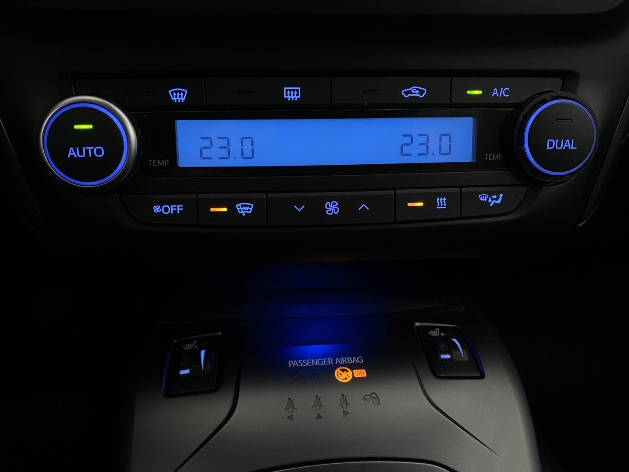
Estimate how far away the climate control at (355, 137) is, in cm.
20.2
